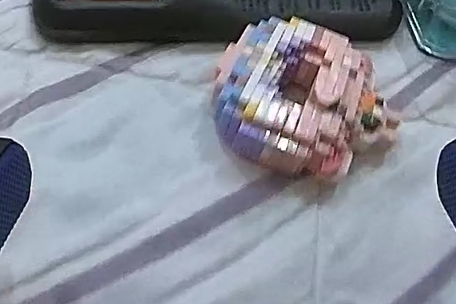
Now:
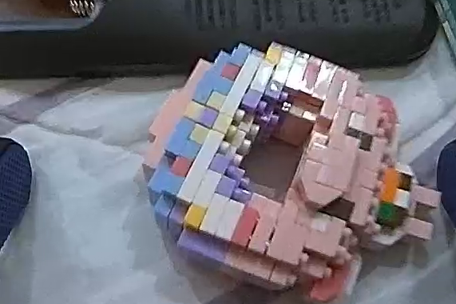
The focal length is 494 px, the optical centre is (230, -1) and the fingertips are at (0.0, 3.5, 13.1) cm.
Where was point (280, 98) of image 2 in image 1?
[299, 48]
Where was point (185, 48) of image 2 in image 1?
[234, 23]
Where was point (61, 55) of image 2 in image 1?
[146, 26]
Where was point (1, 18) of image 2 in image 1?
[102, 0]
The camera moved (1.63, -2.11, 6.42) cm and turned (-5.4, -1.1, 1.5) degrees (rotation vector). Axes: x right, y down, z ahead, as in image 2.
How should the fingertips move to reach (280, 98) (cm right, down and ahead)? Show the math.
In image 1: (299, 48)
Lens distortion: small
Without the rotation = (299, 48) rotated by (5.4, 1.1, -1.5) degrees = (309, -1)
Parallax in y = -1 − 98 = -99 px
Pixels from centre = -1 − (-1) = 0 px
Depth = (focal length × move down − pixels from centre × move ahead) ÷ parallax = (494 × (-2.11) − 0 × 6.42) ÷ (-99) = (-1042.34 − 0) ÷ (-99) = -1042.34 ÷ (-99) = 10.5 cm
Right of the camera = (x − centre x) × depth ÷ focal length = (280 − 230) × 10.5 ÷ 494 = 1.1 cm
Down from the camera = (y − centre y) × depth ÷ focal length = (98 − (-1)) × 10.5 ÷ 494 = 2.1 cm
From the fingertips = (right, down, depth) − fingertips = (1.1, 2.1, 10.5) − (0.0, 3.5, 13.1) = (1.1, -1.4, -2.6) cm
Would the fingertips close on that exact spot? no
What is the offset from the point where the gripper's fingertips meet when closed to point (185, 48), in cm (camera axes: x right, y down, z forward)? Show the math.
In image 1: (234, 23)
Lens distortion: small
Without the rotation = (234, 23) rotated by (5.4, 1.1, -1.5) degrees = (244, -24)
Parallax in y = -24 − 48 = -72 px
Pixels from centre = -24 − (-1) = -23 px
Depth = (focal length × move down − pixels from centre × move ahead) ÷ parallax = (494 × (-2.11) − (-23) × 6.42) ÷ (-72) = (-1042.34 − (-147.66)) ÷ (-72) = -894.68 ÷ (-72) = 12.4 cm
Right of the camera = (x − centre x) × depth ÷ focal length = (185 − 230) × 12.4 ÷ 494 = -1.1 cm
Down from the camera = (y − centre y) × depth ÷ focal length = (48 − (-1)) × 12.4 ÷ 494 = 1.2 cm
From the fingertips = (right, down, depth) − fingertips = (-1.1, 1.2, 12.4) − (0.0, 3.5, 13.1) = (-1.1, -2.3, -0.7) cm
Would the fingertips close on that exact spot? no
